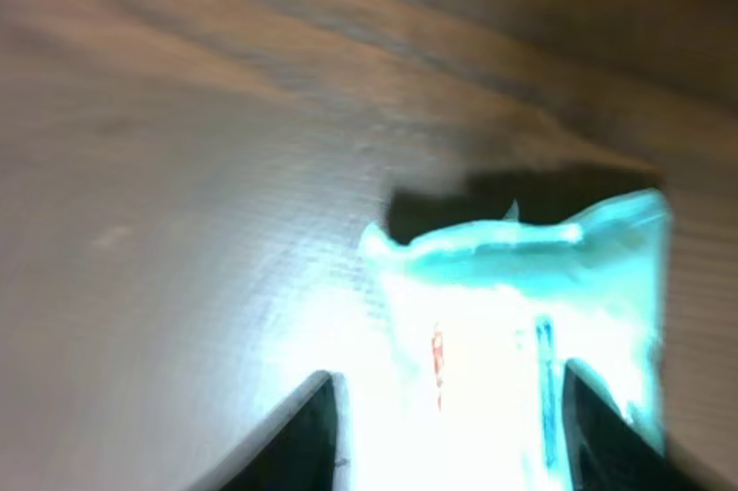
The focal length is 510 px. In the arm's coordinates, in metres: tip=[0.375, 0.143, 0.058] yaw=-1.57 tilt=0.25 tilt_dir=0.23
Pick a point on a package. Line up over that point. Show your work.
Package: at (519, 296)
Going straight down, the gripper lands at: (446, 319)
Offset right in the image: about 0.019 m
Offset up in the image: about 0.009 m
Image right, in the arm's axes = (cos(yaw), sin(yaw)) = (cos(-1.57), sin(-1.57)) = (0.001, -1.000)
Image up, in the arm's axes = (-sin(yaw), cos(yaw)) = (1.000, 0.001)
Move = offset right * image right + offset up * image up = 0.019 * (0.001, -1.000) + 0.009 * (1.000, 0.001) = (0.009, -0.019) m
New position = tip + move = (0.375, 0.143) + (0.009, -0.019) = (0.384, 0.124) m
Length of the move = sqrt(0.009^2 + (-0.019)^2) = 0.021 m
Lined up to begin with (within 0.02 m)? 0.021 >= 0.02, so no
